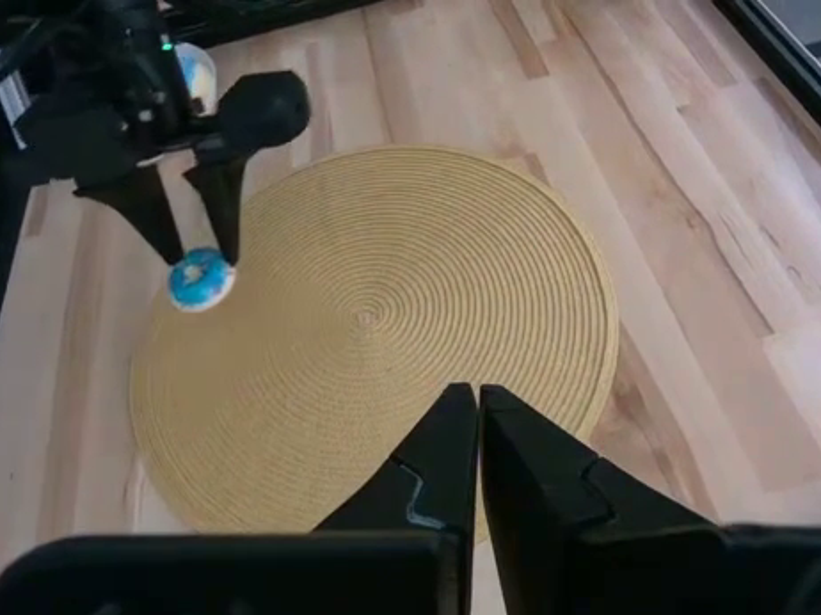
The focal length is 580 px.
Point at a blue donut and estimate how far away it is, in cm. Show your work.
Position in the image: (203, 276)
Edge pixels: (175, 305), (221, 258)
Size in pixels = sqrt((221 - 175)**2 + (305 - 258)**2) = 66 px
Actual size ~ 4.3 cm
Distance from the camera = focal length * actual size / size in pixels = 580 * 4.3 / 66 = 37.8 cm
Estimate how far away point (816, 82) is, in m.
0.483
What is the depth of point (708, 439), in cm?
35.9
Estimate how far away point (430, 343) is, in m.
0.421
